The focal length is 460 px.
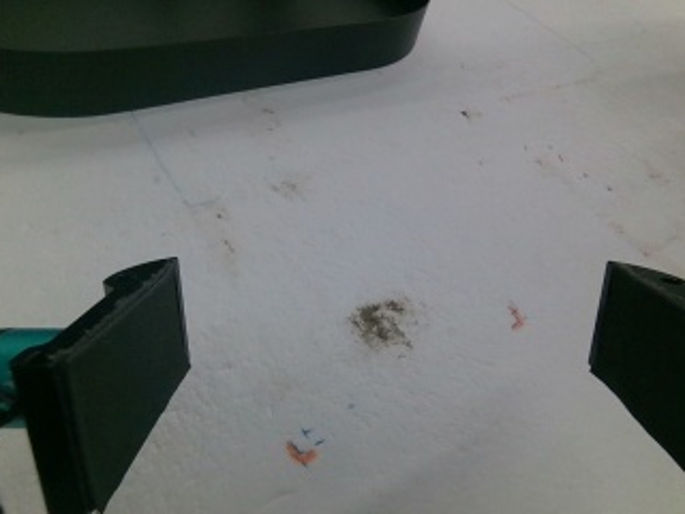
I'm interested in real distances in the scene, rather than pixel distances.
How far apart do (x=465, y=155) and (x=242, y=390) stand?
0.168 m

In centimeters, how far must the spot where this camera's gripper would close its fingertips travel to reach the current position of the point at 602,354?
4.9

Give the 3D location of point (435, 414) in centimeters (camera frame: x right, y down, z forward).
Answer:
(3.0, 5.1, 14.9)

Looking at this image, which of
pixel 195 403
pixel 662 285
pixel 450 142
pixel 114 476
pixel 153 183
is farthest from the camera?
pixel 450 142

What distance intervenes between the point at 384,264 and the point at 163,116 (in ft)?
0.406

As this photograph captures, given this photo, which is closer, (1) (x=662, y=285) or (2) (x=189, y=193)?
(1) (x=662, y=285)

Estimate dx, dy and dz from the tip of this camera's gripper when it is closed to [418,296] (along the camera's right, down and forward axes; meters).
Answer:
(0.019, 0.009, 0.065)

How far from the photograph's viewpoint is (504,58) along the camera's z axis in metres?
0.326

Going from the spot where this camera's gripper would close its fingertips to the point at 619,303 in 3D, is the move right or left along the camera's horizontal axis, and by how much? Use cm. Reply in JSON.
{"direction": "right", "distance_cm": 4.5}

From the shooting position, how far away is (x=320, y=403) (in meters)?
0.144

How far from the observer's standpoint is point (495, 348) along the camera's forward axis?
0.558 ft

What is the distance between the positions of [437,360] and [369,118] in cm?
13.9

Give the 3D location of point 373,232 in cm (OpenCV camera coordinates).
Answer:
(1.3, -1.0, 19.4)

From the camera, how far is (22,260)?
0.501ft

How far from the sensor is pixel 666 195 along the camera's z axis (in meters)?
0.258

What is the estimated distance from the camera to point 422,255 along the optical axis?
191 millimetres

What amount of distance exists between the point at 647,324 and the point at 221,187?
157mm

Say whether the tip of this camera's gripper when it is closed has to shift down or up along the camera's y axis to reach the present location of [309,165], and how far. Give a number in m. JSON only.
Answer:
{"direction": "up", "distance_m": 0.048}

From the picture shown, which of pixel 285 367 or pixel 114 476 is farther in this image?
pixel 285 367

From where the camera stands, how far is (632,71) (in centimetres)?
36.1

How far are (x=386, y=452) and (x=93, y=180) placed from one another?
148 millimetres

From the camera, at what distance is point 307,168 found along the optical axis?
21.1 cm

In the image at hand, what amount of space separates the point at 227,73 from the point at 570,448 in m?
0.213

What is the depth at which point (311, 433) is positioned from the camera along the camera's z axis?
0.137 meters

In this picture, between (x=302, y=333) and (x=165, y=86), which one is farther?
(x=165, y=86)

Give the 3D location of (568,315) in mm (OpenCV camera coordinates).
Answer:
(91, 24, 187)

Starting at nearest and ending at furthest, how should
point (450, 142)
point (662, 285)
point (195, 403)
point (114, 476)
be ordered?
point (114, 476)
point (662, 285)
point (195, 403)
point (450, 142)
